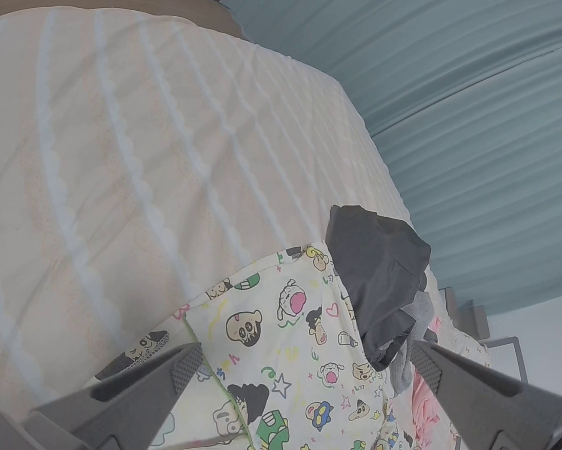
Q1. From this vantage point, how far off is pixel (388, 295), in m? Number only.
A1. 0.311

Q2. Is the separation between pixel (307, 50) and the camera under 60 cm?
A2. No

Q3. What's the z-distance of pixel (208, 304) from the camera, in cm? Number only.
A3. 20.4

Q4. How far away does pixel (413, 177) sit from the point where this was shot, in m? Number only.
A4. 1.248

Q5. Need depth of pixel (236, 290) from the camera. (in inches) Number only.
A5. 9.2

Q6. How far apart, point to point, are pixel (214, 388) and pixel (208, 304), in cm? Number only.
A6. 8.0

